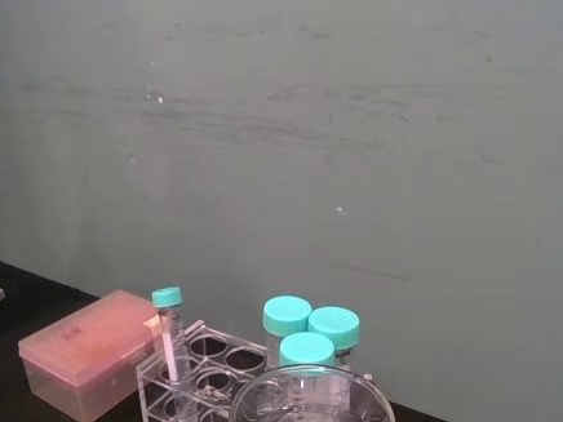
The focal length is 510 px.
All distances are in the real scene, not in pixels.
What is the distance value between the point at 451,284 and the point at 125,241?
606 millimetres

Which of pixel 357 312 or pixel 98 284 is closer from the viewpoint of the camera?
pixel 357 312

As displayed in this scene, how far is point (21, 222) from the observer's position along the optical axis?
1.141 meters

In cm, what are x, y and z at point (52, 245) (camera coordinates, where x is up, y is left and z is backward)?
(-7.7, 50.7, -110.6)

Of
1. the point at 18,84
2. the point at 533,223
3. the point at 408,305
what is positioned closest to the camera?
the point at 533,223

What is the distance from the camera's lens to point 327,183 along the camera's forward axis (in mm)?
715

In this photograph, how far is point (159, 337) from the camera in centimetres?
45.6

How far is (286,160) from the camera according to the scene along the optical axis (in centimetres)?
73.6

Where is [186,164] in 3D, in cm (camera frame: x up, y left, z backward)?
(7.6, 15.6, -83.5)

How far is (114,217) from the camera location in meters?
0.969

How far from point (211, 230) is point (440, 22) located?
473 millimetres

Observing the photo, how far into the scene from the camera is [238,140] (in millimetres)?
768

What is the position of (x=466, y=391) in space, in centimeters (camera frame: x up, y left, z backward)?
(-25.1, -25.7, -70.6)

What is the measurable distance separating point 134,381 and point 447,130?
44.2 cm

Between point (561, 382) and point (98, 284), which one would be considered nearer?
point (561, 382)

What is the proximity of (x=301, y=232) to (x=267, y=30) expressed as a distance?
291 mm

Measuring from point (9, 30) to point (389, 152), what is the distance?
2.514 ft

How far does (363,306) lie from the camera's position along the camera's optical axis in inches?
29.46

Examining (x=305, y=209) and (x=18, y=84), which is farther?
(x=18, y=84)

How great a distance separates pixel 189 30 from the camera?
74.9 cm

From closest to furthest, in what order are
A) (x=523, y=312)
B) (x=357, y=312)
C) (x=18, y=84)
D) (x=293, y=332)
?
(x=293, y=332)
(x=523, y=312)
(x=357, y=312)
(x=18, y=84)

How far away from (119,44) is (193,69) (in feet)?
0.507

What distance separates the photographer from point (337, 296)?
765 millimetres
